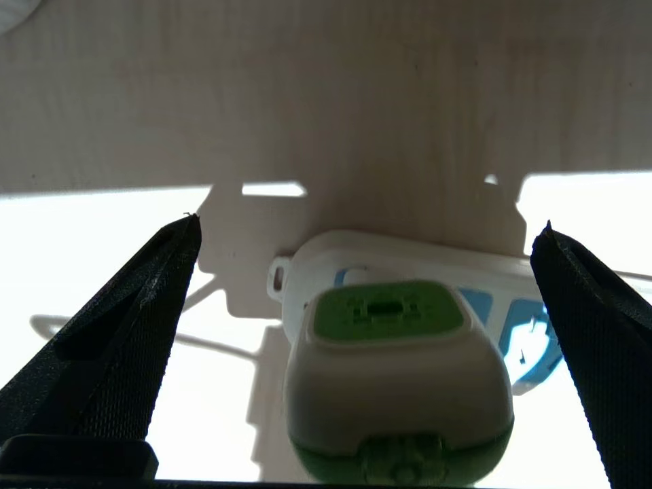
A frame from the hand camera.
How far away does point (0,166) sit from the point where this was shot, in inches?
I'd say 7.3 inches.

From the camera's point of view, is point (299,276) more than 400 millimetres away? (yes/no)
No

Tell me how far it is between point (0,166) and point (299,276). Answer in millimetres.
Looks like 132 millimetres.

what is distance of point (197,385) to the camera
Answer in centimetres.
About 21.2 centimetres from the camera.

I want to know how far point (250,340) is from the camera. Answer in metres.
Point (250,340) sits about 0.204 metres away.

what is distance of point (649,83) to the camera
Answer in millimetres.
The camera is 171 millimetres from point (649,83).

